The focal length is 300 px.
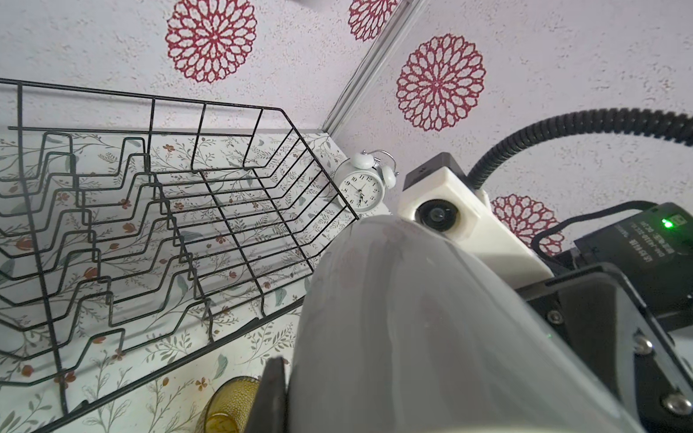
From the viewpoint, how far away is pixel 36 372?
0.236 m

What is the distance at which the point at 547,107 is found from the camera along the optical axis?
651 mm

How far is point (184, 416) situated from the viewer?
0.948ft

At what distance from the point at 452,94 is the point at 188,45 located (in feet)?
1.916

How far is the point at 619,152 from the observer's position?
605mm

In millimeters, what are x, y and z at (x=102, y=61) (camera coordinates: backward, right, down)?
(-372, -347, -207)

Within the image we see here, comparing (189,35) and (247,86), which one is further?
(247,86)

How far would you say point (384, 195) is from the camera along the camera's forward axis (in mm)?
659

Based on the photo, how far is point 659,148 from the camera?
0.580 metres

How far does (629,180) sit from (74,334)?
85.7 cm

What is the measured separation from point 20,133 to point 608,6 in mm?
930

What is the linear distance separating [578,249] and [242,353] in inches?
13.32

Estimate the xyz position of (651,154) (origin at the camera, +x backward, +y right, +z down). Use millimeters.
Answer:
(-586, 513, -101)

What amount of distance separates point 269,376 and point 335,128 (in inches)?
35.17

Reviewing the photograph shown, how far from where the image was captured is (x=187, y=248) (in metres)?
0.390

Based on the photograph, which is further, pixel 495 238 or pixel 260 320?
pixel 260 320

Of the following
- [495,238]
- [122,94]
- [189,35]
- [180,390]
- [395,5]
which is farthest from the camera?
[395,5]

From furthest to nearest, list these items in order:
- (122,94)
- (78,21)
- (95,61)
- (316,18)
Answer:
(316,18)
(122,94)
(95,61)
(78,21)

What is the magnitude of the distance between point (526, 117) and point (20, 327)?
2.803 ft

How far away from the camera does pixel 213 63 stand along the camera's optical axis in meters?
0.500

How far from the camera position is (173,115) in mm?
510

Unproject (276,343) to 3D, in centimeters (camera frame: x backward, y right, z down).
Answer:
(-39.3, -9.6, 15.8)
